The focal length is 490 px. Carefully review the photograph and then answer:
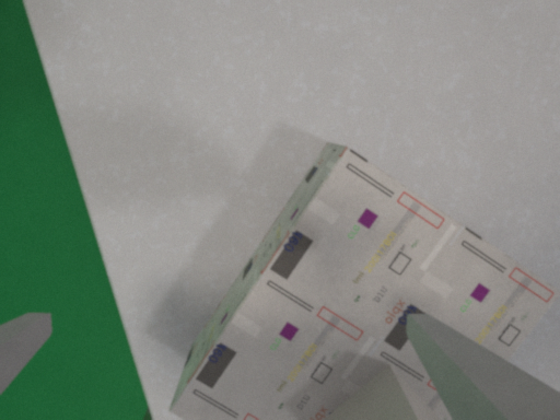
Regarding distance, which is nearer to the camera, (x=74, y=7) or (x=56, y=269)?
(x=74, y=7)

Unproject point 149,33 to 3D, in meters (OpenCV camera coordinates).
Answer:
(-0.067, -0.090, 0.250)

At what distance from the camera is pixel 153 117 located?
0.257 m

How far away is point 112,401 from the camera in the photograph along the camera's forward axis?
2.424ft

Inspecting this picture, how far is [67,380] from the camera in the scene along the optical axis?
2.056ft

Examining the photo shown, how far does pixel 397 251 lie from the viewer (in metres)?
0.203

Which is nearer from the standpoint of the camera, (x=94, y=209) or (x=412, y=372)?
(x=412, y=372)

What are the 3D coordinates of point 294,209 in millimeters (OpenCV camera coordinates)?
(7, 0, 224)

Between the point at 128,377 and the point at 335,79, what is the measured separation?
723mm

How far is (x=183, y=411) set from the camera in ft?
0.697

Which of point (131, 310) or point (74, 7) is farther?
point (131, 310)

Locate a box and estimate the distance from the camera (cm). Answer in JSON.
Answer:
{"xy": [350, 300], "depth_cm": 20.6}

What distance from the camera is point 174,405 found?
8.35 inches

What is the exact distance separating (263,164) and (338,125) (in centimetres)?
4.5

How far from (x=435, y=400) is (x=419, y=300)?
4.7 cm

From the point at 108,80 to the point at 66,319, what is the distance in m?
0.502

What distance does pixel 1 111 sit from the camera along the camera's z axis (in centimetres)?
62.3

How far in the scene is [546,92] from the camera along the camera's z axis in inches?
10.22
